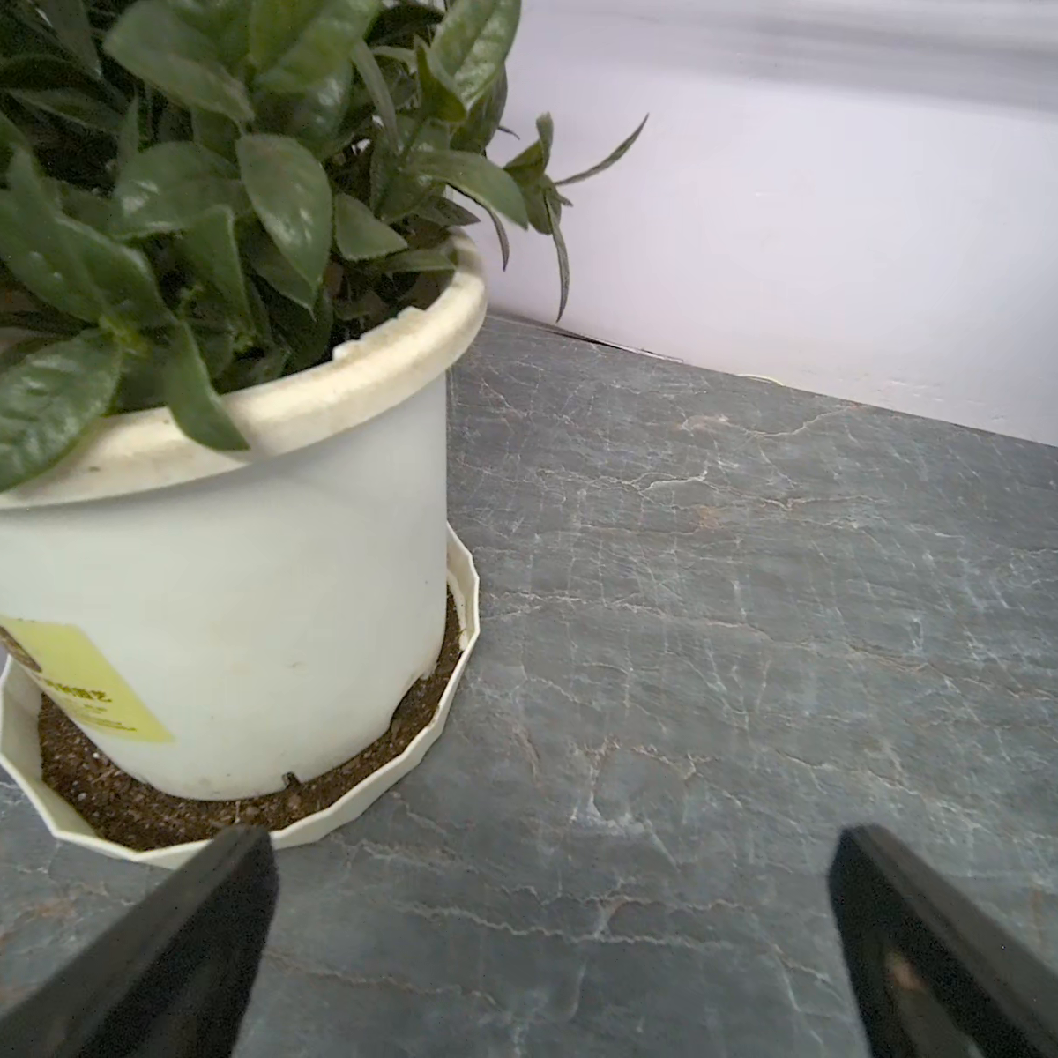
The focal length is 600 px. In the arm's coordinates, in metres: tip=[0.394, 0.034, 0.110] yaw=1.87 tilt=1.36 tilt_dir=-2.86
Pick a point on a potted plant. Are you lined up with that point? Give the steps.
Potted plant: pixel (96, 328)
Where the gripper would land if it went straight down: (522, 1032)
Gap right in the picture: about -0.078 m
Gap up in the picture: about 0.055 m
Picture right, in the arm's axes = (cos(yaw), sin(yaw)) = (cos(1.87), sin(1.87)) = (-0.295, 0.956)
Picture up, in the arm's axes = (-sin(yaw), cos(yaw)) = (-0.956, -0.295)
Move = gap right * picture right + gap up * picture up = -0.078 * (-0.295, 0.956) + 0.055 * (-0.956, -0.295) = (-0.030, -0.091) m
Goal = tip + move = (0.394, 0.034) + (-0.030, -0.091) = (0.364, -0.057) m
Length of the move = sqrt((-0.030)^2 + (-0.091)^2) = 0.096 m
Lined up (within 0.02 m)? 0.096 >= 0.02, so no
